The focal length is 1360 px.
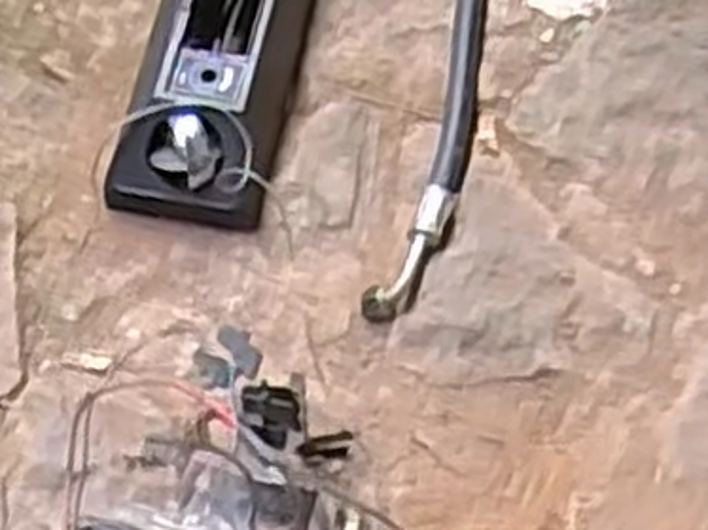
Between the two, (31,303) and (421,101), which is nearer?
(31,303)

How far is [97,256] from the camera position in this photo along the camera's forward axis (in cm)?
88.0

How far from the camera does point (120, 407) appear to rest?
32.63 inches

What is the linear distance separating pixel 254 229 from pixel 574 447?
9.72 inches

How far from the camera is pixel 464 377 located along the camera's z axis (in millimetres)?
855

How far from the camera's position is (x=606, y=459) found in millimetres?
842

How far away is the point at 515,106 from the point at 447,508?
290 mm

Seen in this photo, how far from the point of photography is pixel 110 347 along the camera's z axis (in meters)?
0.85

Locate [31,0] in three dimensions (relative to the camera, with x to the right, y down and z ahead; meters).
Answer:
(-0.231, -0.189, 0.970)

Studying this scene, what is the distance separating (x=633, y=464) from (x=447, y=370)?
125 mm

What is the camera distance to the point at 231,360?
85.6 centimetres

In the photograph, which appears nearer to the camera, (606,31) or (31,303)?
(31,303)

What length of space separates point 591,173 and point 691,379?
0.506 ft

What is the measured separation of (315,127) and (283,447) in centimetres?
23.3

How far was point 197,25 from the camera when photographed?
0.93 m

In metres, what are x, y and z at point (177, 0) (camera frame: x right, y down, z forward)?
(-0.118, -0.176, 0.909)

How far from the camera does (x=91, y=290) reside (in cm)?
87.1

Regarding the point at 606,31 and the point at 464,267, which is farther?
the point at 606,31

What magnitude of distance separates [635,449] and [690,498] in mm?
43

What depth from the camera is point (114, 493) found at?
802 millimetres

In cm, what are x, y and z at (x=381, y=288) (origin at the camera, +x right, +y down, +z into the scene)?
(1.7, 1.5, 87.7)
